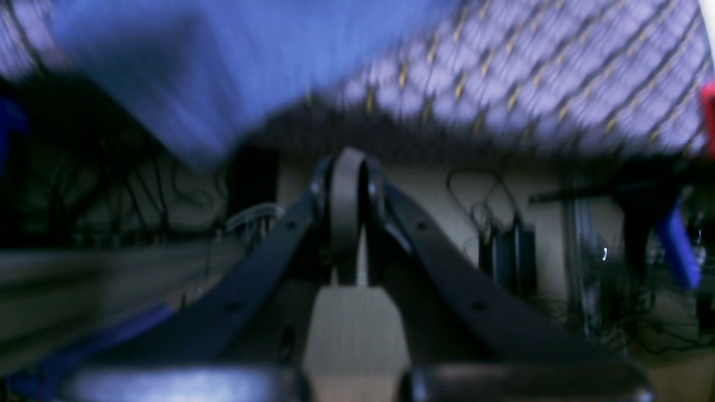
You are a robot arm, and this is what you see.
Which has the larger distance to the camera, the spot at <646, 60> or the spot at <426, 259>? That's the spot at <646, 60>.
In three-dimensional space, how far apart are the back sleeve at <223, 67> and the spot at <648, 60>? About 297 mm.
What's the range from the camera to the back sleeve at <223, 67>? The back sleeve at <223, 67> sits about 188 mm away.
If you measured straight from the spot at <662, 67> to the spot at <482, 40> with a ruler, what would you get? Looks like 144 mm.
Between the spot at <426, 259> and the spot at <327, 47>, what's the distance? 167 mm or so.
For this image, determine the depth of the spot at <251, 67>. 189 mm, roughly.
